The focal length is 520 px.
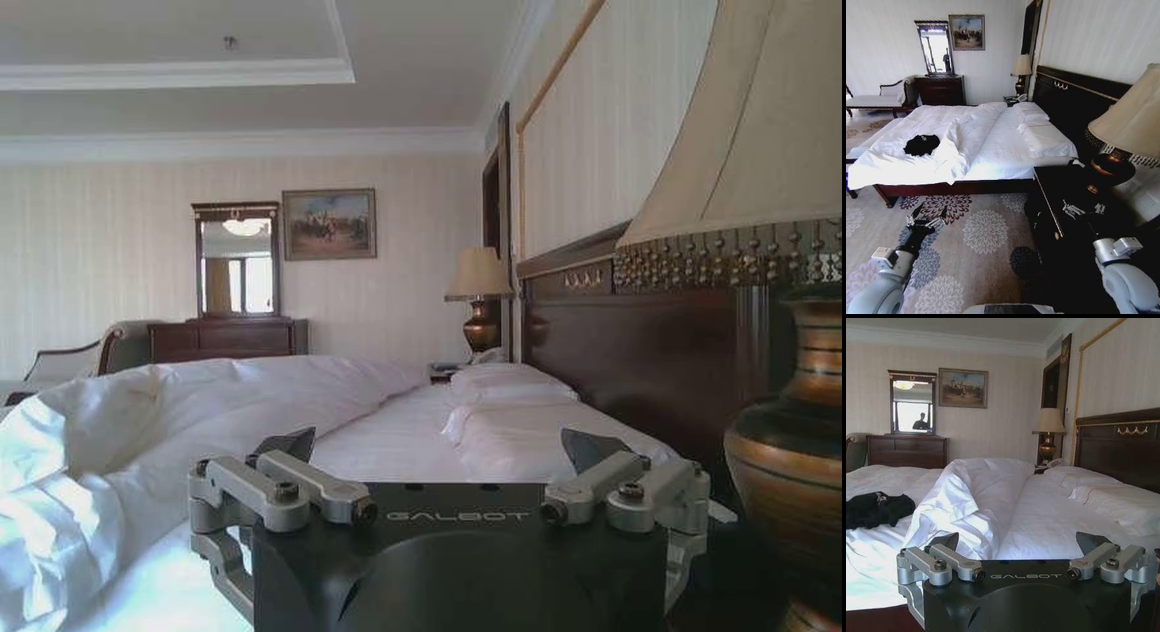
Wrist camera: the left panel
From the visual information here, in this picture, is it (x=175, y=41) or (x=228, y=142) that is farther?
(x=228, y=142)

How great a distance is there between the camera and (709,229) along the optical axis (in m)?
0.394

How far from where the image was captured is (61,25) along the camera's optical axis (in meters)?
2.832

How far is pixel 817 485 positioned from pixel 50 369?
17.001 ft

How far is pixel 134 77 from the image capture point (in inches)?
132.86

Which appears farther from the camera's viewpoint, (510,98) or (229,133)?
(229,133)

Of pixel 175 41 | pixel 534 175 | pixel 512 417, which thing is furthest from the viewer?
pixel 175 41

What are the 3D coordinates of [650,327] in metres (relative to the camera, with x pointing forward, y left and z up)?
(1.286, -0.588, -0.018)

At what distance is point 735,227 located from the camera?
37.9cm

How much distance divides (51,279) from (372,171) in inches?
115.47

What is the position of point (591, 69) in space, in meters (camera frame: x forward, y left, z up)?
(1.766, -0.606, 0.867)

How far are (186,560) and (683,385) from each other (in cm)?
105.6

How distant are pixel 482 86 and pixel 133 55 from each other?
2.268m

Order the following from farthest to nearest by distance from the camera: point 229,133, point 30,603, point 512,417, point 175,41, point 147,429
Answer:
point 229,133 → point 175,41 → point 512,417 → point 147,429 → point 30,603

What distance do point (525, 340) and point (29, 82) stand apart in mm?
3604

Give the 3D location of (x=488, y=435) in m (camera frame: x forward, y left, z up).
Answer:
(1.197, -0.169, -0.270)

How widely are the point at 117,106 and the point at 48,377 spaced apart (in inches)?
90.84

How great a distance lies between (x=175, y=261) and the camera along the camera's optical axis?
4421mm

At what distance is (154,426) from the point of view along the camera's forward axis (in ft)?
3.737

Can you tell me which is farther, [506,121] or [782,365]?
[506,121]

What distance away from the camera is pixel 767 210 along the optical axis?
36.6 cm

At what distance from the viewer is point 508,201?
325.9 cm

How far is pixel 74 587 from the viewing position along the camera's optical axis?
782mm
